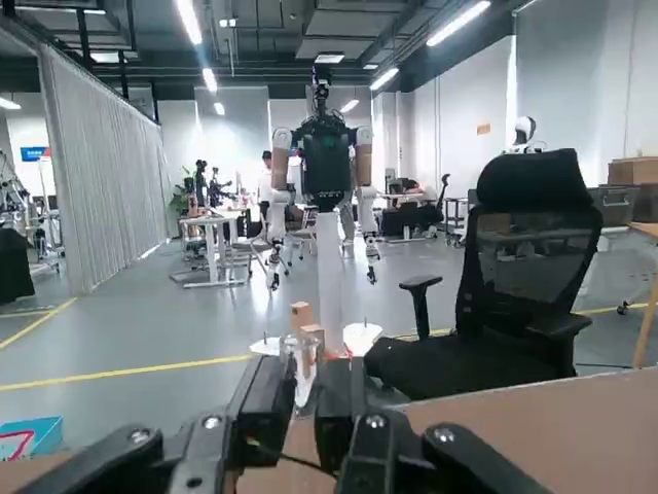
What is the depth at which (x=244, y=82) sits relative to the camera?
687.9cm

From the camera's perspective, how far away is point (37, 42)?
3.88m

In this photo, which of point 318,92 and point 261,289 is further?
point 261,289

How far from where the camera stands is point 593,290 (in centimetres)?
336.5

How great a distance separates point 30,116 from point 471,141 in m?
7.05

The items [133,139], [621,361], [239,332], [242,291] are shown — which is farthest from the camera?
[133,139]

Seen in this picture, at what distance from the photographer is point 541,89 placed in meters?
5.43

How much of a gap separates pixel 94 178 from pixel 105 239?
0.75 meters

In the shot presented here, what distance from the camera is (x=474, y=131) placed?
652.1 cm

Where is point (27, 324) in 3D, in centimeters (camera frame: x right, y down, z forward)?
(-260.0, 62.7, 336.0)

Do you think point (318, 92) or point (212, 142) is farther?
point (212, 142)

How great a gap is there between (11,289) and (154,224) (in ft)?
10.36

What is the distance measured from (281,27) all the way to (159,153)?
2939mm

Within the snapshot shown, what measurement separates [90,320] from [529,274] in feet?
11.43

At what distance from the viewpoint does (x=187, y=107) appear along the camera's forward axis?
6.70 metres

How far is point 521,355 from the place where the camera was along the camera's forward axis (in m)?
1.37

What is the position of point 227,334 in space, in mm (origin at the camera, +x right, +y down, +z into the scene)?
(-779, 624, 2962)

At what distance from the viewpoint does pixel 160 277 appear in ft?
16.26

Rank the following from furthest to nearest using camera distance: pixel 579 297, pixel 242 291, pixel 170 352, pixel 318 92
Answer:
pixel 242 291 > pixel 579 297 > pixel 170 352 > pixel 318 92

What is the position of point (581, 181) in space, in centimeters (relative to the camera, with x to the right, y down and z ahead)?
(81.2, -22.7, 128.5)

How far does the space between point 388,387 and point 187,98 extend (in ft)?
20.57

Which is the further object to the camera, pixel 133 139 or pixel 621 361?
pixel 133 139

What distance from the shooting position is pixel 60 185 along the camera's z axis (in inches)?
159.88
